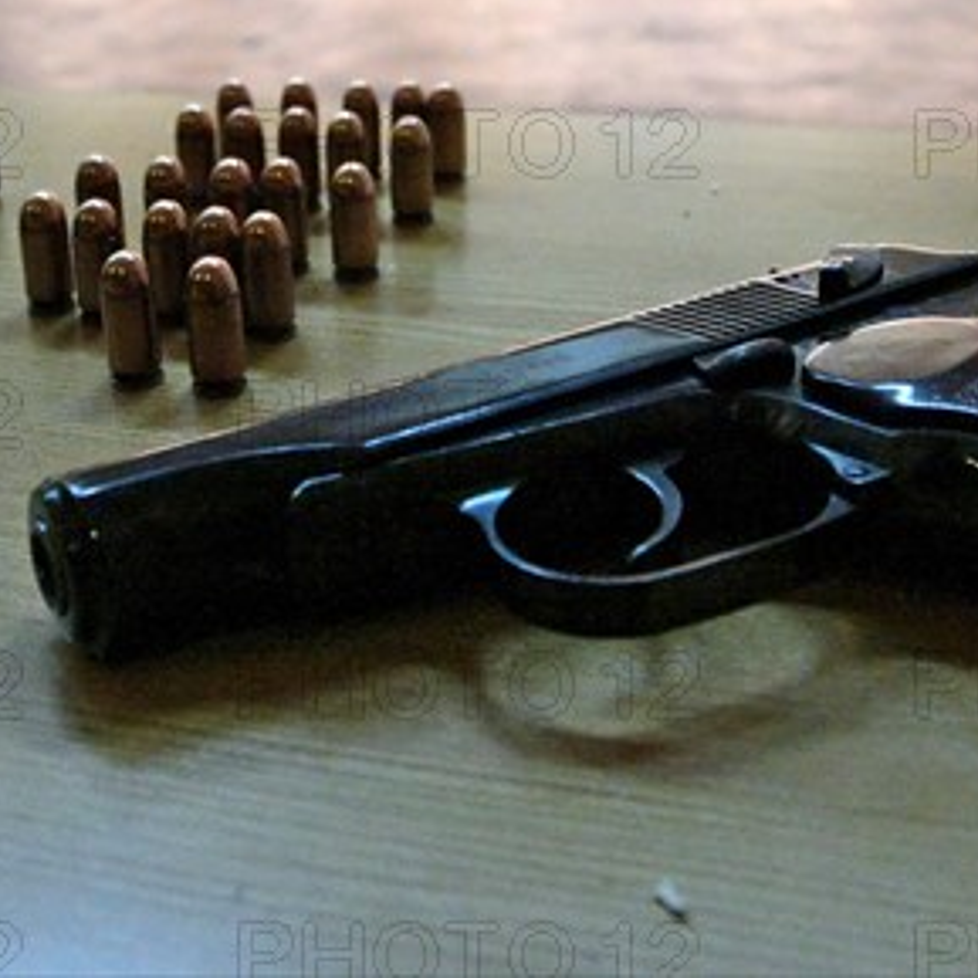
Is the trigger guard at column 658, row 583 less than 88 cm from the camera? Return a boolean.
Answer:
True
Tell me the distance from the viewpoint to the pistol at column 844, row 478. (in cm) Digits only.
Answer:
37.3
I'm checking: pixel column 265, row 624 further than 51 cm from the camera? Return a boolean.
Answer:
False
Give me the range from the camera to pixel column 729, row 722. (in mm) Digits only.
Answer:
356
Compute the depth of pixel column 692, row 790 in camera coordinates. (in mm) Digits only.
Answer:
343
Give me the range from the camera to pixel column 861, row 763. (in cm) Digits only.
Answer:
34.9
